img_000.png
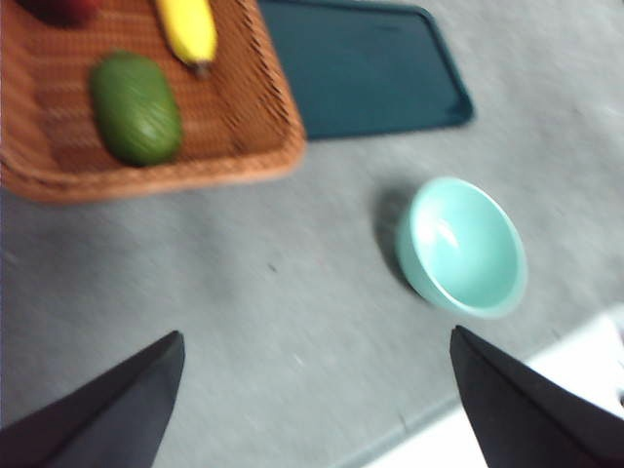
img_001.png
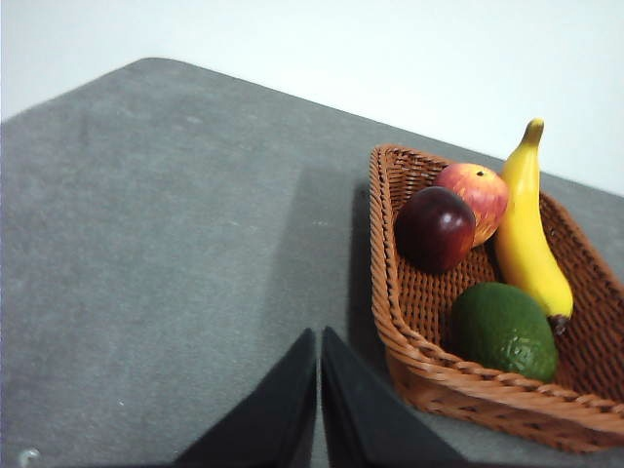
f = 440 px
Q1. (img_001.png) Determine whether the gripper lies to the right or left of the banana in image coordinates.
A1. left

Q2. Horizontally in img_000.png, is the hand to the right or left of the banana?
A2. right

